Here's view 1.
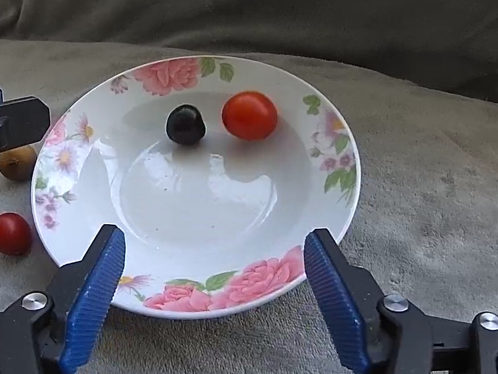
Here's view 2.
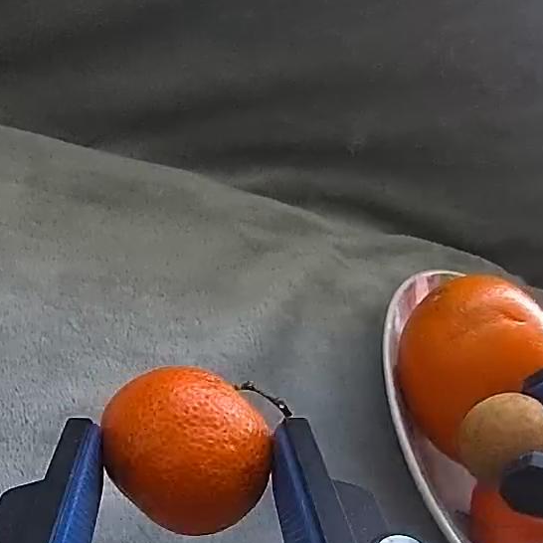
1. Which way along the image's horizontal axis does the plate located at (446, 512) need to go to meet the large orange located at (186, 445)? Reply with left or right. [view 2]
left
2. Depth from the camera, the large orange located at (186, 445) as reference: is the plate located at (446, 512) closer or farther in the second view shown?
farther
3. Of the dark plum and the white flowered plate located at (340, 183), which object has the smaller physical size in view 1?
the dark plum
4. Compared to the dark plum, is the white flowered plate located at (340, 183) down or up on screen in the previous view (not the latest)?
down
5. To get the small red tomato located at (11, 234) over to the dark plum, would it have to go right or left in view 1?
right
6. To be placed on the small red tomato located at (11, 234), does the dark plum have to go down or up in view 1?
down
